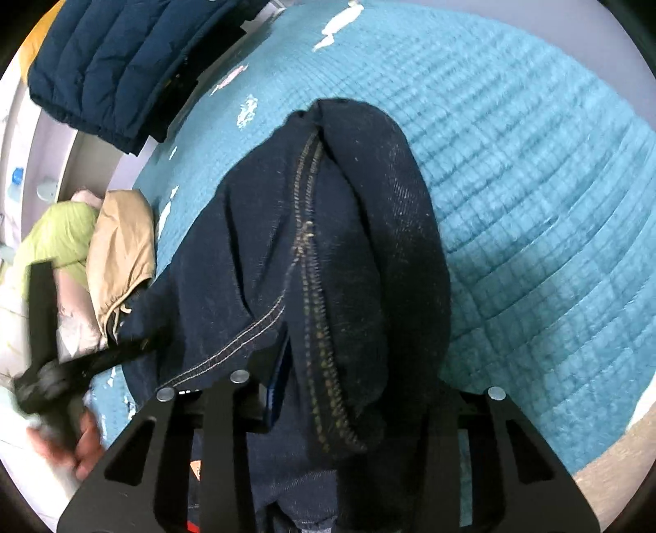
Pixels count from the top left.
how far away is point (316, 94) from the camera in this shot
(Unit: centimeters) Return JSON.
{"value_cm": 25.5}
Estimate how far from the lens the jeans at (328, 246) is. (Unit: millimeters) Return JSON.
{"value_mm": 104}
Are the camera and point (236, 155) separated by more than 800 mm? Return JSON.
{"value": false}
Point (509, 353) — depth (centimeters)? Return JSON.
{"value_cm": 9.1}
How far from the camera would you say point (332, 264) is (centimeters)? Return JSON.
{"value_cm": 9.9}
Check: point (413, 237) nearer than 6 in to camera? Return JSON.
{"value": true}
